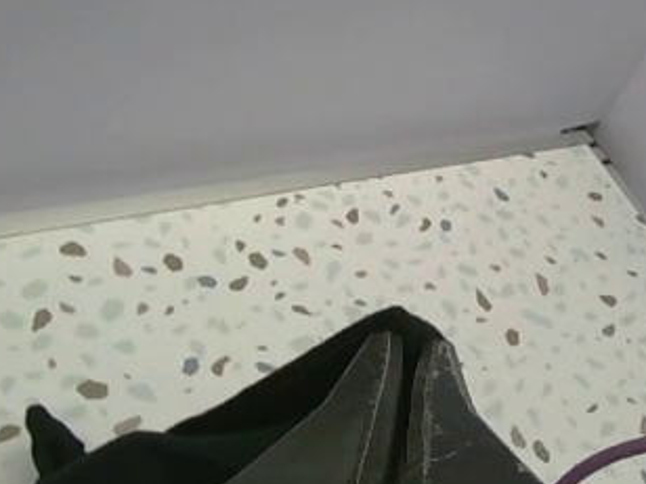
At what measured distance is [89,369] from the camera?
0.63 m

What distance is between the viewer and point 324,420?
103 millimetres

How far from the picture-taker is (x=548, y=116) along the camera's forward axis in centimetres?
93.5

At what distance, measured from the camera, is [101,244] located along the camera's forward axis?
0.70 meters

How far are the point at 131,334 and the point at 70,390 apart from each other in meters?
0.06

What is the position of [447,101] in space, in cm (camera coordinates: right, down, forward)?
(12.9, -14.5, 83.3)

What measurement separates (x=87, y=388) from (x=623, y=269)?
1.752 feet

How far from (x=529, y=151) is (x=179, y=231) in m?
0.42

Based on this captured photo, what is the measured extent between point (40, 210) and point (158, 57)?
16.7cm

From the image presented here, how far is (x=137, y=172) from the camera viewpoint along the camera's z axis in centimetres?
73.6

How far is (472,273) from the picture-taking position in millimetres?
778

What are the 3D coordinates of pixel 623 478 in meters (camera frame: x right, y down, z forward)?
(0.256, 0.203, 0.673)

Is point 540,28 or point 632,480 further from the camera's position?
point 540,28

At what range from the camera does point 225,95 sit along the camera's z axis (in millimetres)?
706

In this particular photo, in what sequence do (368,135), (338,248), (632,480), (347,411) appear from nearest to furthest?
(347,411), (632,480), (338,248), (368,135)

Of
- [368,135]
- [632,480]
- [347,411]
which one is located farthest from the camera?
[368,135]

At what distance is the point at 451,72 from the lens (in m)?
0.80

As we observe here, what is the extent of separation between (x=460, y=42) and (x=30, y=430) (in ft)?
1.60

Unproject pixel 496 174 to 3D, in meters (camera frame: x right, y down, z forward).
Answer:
(0.189, -0.074, 0.878)

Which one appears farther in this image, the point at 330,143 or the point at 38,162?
the point at 330,143

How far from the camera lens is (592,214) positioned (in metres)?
0.88

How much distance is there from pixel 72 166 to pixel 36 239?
0.07 metres

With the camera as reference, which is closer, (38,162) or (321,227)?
(38,162)
